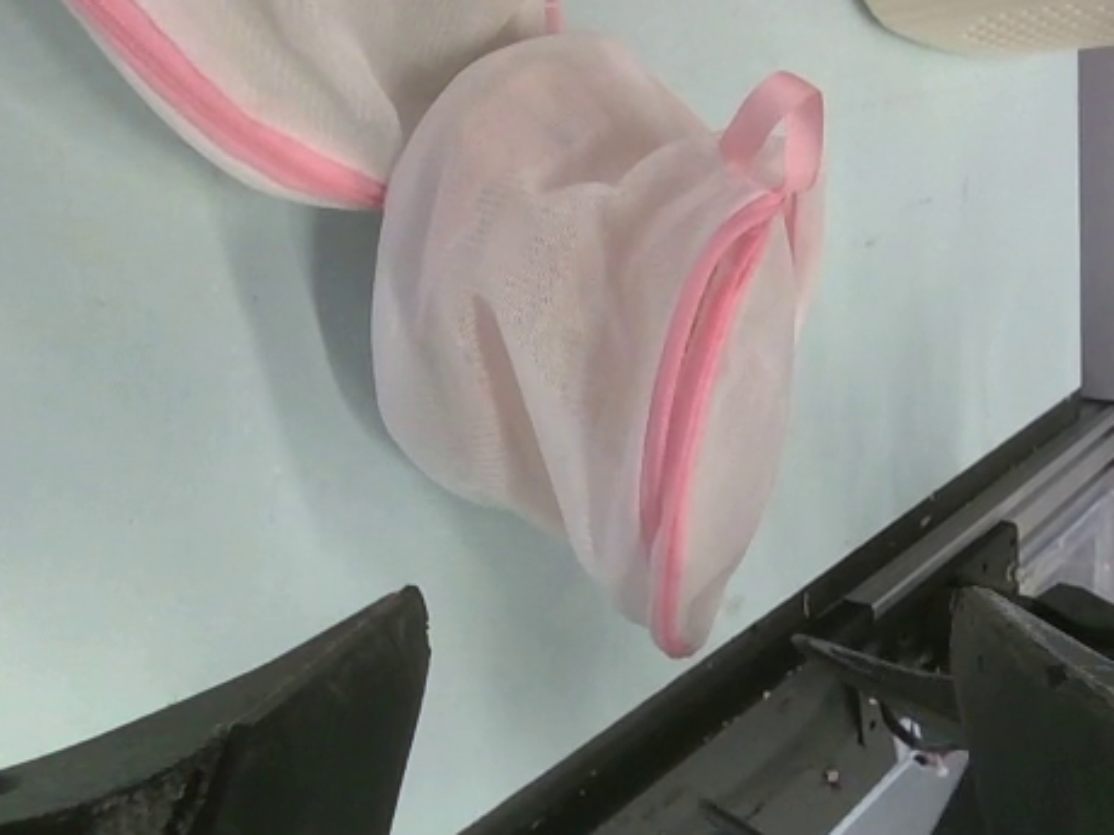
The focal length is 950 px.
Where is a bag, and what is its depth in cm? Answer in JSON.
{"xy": [599, 267], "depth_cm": 25.1}
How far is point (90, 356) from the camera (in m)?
0.251
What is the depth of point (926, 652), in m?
0.593
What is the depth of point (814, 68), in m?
0.445
